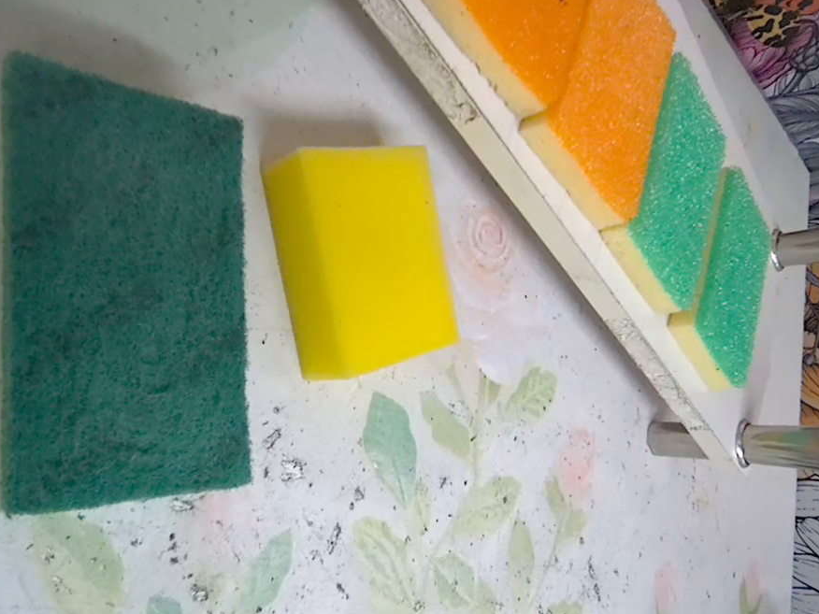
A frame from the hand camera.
**Looking through the camera, which side of the loose yellow sponge does the dark green sponges sit on, right or left?**
left

**Would pushing the dark green sponges to the left, as seen from the camera, move it toward the loose yellow sponge?**
no

